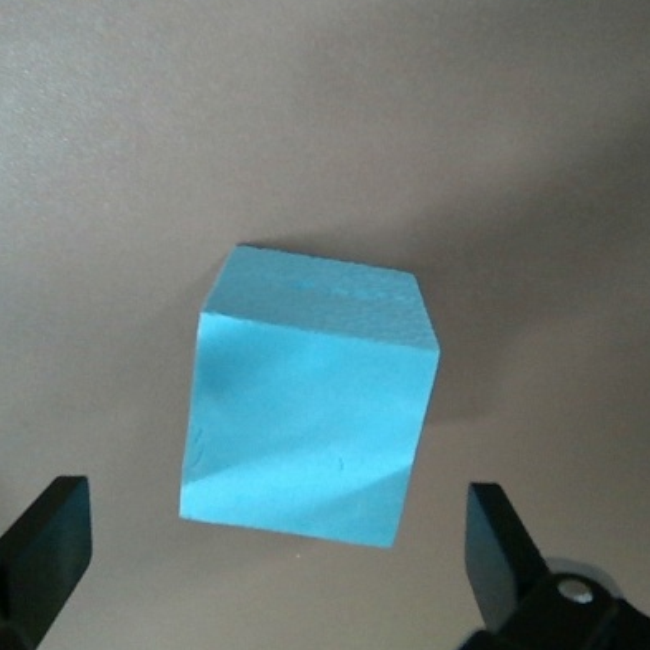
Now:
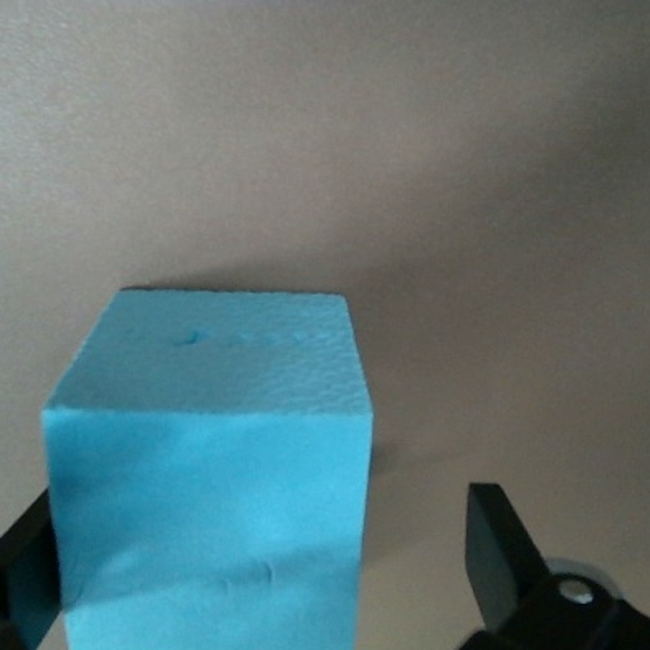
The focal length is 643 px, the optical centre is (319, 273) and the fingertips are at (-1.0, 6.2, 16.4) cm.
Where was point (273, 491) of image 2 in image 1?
[357, 401]
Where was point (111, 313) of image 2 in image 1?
[234, 260]
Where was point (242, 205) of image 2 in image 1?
[338, 191]
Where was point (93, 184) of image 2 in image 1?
[222, 168]
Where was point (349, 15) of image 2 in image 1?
[432, 44]
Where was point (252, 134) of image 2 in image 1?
[350, 134]
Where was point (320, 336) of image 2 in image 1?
[397, 298]
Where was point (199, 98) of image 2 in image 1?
[311, 105]
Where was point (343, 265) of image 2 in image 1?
[415, 247]
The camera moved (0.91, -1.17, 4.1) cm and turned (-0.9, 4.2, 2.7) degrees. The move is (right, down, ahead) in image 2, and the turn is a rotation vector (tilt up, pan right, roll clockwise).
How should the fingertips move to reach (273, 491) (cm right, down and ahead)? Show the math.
Same point in image 1: (357, 401)
Lens distortion: small
Without the rotation = (357, 401) rotated by (0.9, -4.2, -2.7) degrees = (316, 389)
Parallax in y = 389 - 491 = -102 px
Pixels from centre = 389 - 273 = 116 px
Depth = (focal length × move down - pixels from centre × move ahead) / parallax = (643 × (-1.17) - 116 × 4.1) / (-102) = (-752.31 - 475.6) / (-102) = -1227.91 / (-102) = 12.0 cm
Right of the camera = (x - centre x) × depth / focal length = (273 - 319) × 12.0 / 643 = -0.9 cm
Down from the camera = (y - centre y) × depth / focal length = (491 - 273) × 12.0 / 643 = 4.1 cm
Offset = (right, down, depth) - fingertips = (-0.9, 4.1, 12.0) - (-1.0, 6.2, 16.4) = (0.1, -2.1, -4.4) cm
Is that point where the fingertips would close? no
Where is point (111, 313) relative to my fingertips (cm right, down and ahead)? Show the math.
Same point in image 1: (234, 260)
Lens distortion: small
Without the rotation = (234, 260) rotated by (0.9, -4.2, -2.7) degrees = (185, 255)
Parallax in x = 185 - 111 = 74 px
Pixels from centre = 185 - 319 = -134 px
Depth = (focal length × move right - pixels from centre × move ahead) / parallax = (643 × 0.91 - (-134) × 4.1) / 74 = (585.13 - (-549.4)) / 74 = 1134.53 / 74 = 15.3 cm
Right of the camera = (x - centre x) × depth / focal length = (111 - 319) × 15.3 / 643 = -4.9 cm
Down from the camera = (y - centre y) × depth / focal length = (313 - 273) × 15.3 / 643 = 1.0 cm
Offset = (right, down, depth) - fingertips = (-4.9, 1.0, 15.3) - (-1.0, 6.2, 16.4) = (-3.9, -5.2, -1.1) cm
Is that point where the fingertips would close? no
